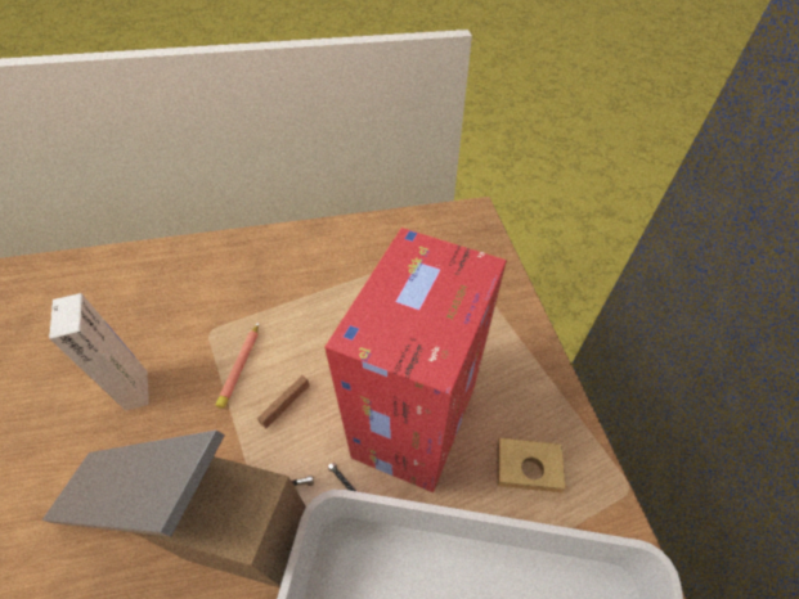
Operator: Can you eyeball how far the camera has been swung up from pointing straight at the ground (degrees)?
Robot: Roughly 39°.
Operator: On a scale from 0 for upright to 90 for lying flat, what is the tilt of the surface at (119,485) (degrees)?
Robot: Roughly 49°.
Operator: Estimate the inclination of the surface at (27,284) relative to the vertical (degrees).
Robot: Roughly 90°.
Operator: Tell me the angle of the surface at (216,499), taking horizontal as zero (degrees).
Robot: Roughly 0°.
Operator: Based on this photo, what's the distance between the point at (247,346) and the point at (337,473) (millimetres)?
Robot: Roughly 177mm.
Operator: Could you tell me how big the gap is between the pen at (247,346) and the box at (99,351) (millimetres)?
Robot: Roughly 69mm.
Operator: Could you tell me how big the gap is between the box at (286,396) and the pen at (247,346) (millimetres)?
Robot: Roughly 41mm.
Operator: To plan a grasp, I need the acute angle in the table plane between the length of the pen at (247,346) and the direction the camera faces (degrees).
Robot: Roughly 11°.
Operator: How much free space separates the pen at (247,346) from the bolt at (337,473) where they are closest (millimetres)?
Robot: Roughly 126mm.
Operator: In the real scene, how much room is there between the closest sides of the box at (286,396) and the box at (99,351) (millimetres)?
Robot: Roughly 117mm.
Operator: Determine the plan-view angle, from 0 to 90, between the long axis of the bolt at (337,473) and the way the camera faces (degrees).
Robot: Roughly 42°.
